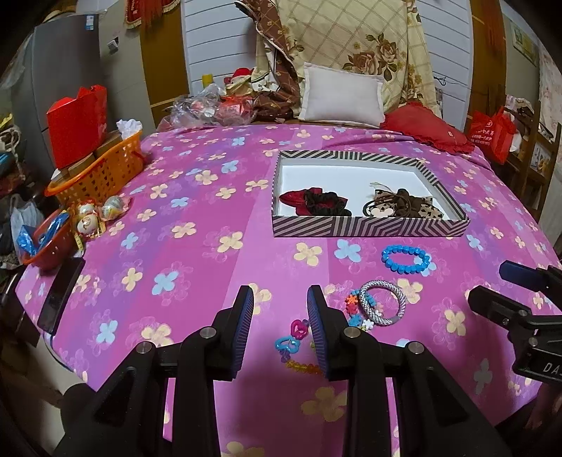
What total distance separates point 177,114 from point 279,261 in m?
0.846

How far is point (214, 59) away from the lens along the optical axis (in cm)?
88.6

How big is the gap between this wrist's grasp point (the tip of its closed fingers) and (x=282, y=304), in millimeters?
98

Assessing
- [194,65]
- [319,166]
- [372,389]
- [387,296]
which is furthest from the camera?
[194,65]

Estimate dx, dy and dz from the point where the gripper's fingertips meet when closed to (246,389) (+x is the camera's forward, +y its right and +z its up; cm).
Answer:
(2.6, -3.1, -10.3)

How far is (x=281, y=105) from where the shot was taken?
32.63 inches

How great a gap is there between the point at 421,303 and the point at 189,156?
62.2 cm

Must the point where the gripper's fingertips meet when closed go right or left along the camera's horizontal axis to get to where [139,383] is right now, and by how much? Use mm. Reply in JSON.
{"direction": "left", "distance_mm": 45}

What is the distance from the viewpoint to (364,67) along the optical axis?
0.795m

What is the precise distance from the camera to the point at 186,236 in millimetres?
307

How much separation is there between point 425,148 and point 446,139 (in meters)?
0.131

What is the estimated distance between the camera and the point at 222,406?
0.142 meters

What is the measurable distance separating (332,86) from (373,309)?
1.014 meters

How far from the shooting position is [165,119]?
2.774 feet

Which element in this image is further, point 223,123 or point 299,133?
point 223,123

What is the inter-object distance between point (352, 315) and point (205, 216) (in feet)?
0.870

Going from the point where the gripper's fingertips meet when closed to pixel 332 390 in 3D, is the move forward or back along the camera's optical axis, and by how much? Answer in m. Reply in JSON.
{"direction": "forward", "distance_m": 0.021}

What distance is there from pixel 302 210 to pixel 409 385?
0.248 metres

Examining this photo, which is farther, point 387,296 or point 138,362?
point 387,296

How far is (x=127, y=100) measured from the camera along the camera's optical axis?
3.382 ft

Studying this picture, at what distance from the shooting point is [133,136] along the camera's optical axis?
0.433 m

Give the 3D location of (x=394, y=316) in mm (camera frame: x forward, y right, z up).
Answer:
(193, 119, -84)

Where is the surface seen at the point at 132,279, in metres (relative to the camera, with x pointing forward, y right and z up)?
(0.247, -0.209, -0.061)

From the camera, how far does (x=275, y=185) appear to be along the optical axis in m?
0.340

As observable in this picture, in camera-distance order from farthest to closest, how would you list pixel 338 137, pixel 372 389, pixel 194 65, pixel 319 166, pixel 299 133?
pixel 194 65 > pixel 299 133 > pixel 338 137 > pixel 319 166 > pixel 372 389

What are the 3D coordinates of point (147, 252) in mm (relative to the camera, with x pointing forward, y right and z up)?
(282, -203, -26)

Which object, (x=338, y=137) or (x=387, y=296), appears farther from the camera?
(x=338, y=137)
